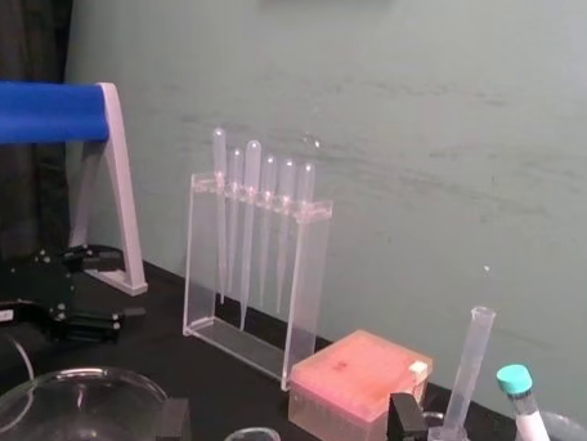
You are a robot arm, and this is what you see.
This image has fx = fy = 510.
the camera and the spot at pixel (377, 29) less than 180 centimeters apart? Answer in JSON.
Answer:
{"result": true}
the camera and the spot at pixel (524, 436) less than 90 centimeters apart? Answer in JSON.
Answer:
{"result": true}
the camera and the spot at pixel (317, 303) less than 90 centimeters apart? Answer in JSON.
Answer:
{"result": true}
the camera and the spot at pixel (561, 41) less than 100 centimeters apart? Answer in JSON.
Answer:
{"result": true}
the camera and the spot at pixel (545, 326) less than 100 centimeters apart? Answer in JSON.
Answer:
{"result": true}
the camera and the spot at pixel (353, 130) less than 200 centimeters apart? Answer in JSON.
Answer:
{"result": true}
